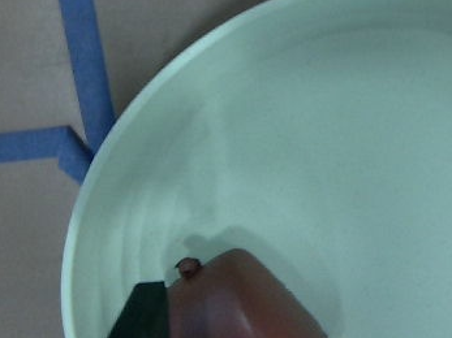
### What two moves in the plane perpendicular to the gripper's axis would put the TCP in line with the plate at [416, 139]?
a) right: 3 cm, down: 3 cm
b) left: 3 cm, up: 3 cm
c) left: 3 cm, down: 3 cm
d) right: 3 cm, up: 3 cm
d) right: 3 cm, up: 3 cm

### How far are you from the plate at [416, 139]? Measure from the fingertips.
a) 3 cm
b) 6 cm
b) 6 cm

